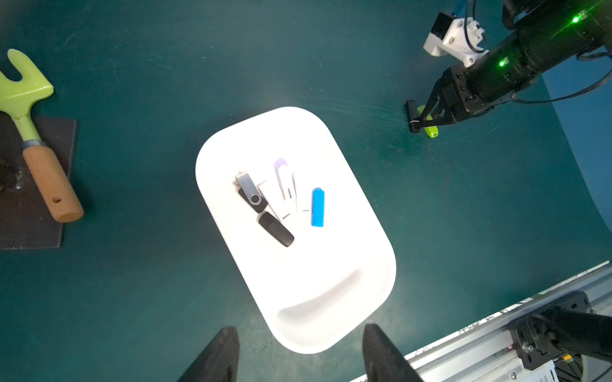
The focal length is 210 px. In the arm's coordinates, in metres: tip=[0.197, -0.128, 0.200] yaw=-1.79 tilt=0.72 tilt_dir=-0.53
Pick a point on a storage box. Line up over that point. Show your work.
Storage box: pixel (314, 297)
Where the gripper would land: (266, 273)
Offset right in the image ≈ 0.062 m
Offset up in the image ≈ -0.030 m
Image right, in the arm's axes = (cos(yaw), sin(yaw)) = (cos(-1.79), sin(-1.79)) = (-0.217, -0.976)
Image up, in the arm's axes = (-sin(yaw), cos(yaw)) = (0.976, -0.217)
Move = offset right × image right + offset up × image up = 0.062 × (-0.217, -0.976) + (-0.030) × (0.976, -0.217) = (-0.043, -0.054) m
Goal = tip + move = (0.197, -0.128) + (-0.043, -0.054) = (0.154, -0.182) m
Distance to move = √((-0.043)² + (-0.054)²) = 0.069 m
Lined up already (within 0.02 m)? 0.069 ≥ 0.02, so no
